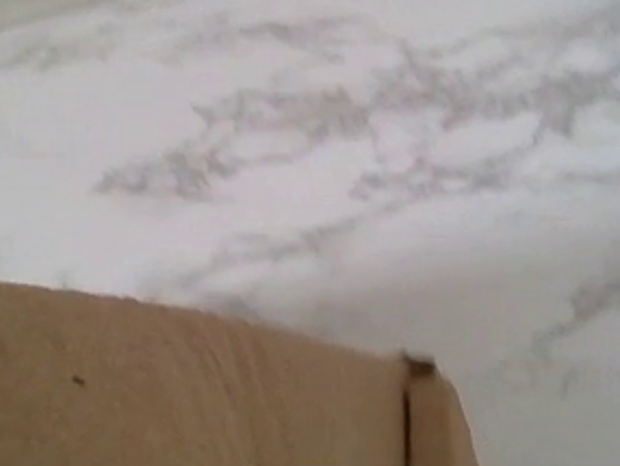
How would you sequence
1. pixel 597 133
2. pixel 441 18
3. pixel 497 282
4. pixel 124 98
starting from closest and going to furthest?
1. pixel 497 282
2. pixel 597 133
3. pixel 441 18
4. pixel 124 98

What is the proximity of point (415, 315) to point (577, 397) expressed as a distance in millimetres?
52

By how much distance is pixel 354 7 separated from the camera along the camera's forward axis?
37.8 cm

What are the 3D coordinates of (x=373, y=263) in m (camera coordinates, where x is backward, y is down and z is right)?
(-0.269, 0.009, 0.020)

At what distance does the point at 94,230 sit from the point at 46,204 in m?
0.037

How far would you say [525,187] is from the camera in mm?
270

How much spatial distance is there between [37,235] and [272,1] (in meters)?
0.160

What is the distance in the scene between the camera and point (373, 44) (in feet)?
1.157

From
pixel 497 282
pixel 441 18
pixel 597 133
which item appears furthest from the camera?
pixel 441 18

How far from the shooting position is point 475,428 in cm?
21.9

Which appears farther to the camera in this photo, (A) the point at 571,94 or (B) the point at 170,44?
(B) the point at 170,44

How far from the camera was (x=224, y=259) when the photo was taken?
0.292m

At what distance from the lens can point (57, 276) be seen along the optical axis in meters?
0.315

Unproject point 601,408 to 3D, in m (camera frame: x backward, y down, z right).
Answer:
(-0.212, 0.042, 0.070)

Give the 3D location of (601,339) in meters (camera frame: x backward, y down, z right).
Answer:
(-0.225, 0.027, 0.075)

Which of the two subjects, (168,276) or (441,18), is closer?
(168,276)

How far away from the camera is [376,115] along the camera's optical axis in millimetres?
320

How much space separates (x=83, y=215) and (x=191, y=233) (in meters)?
0.057

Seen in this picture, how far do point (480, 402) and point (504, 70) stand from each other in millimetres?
139

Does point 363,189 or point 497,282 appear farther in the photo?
point 363,189

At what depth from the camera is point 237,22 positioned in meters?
0.405

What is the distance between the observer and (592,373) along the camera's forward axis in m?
0.219
